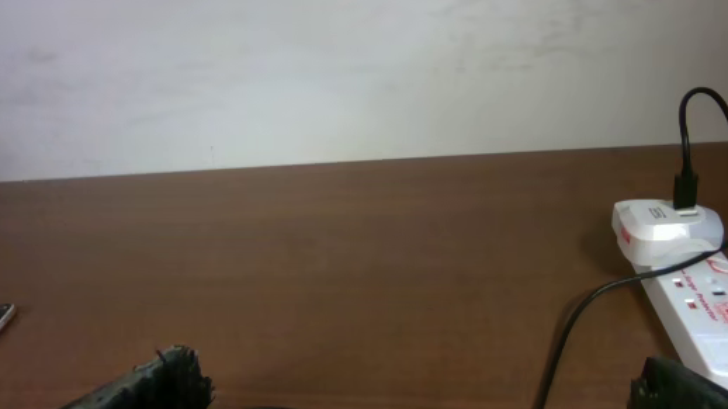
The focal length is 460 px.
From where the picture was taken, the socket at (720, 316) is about 296 millimetres away.
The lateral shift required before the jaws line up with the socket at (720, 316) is 193 millimetres to the right.
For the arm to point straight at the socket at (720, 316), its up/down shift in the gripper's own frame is 117 millimetres down.
